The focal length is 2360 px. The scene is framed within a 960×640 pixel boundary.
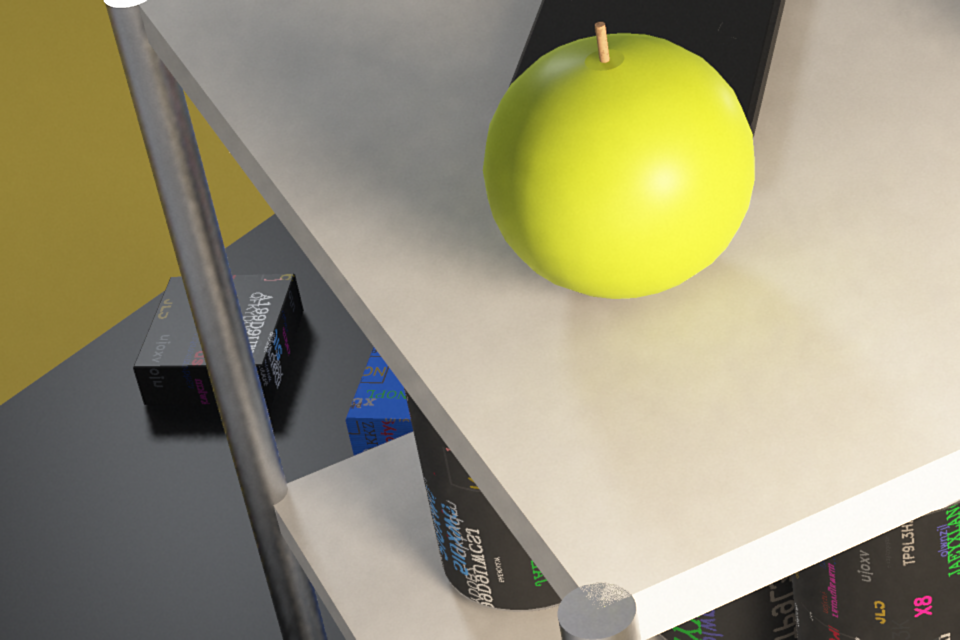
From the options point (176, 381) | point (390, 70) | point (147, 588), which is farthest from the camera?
point (176, 381)

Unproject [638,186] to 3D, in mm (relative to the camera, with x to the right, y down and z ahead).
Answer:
(38, -32, 569)

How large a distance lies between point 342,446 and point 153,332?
14.3 cm

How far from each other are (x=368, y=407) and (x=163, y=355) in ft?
1.21

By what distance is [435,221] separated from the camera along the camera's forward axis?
0.65m

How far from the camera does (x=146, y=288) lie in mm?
2676

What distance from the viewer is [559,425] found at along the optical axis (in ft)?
1.89

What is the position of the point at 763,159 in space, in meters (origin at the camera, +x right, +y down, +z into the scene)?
(0.078, -0.044, 0.651)

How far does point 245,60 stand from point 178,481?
0.60m

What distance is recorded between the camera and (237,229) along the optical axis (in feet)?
9.00

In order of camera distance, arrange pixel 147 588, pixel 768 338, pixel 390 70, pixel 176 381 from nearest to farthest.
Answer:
pixel 768 338
pixel 390 70
pixel 147 588
pixel 176 381

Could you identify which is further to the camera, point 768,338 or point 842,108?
point 842,108

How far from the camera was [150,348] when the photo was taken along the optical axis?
135.6 cm

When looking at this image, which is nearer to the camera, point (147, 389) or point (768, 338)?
point (768, 338)

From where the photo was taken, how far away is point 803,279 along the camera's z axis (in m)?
0.61

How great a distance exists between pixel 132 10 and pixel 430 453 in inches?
7.09

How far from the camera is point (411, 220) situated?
25.72 inches

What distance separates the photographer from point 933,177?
2.077 feet

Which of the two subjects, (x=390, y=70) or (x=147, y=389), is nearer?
(x=390, y=70)

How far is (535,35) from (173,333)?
27.26 inches

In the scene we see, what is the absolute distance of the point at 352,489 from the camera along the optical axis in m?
0.91

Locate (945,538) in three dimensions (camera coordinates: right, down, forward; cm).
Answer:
(13.7, 6.4, 69.2)

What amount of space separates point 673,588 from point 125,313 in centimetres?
216.0
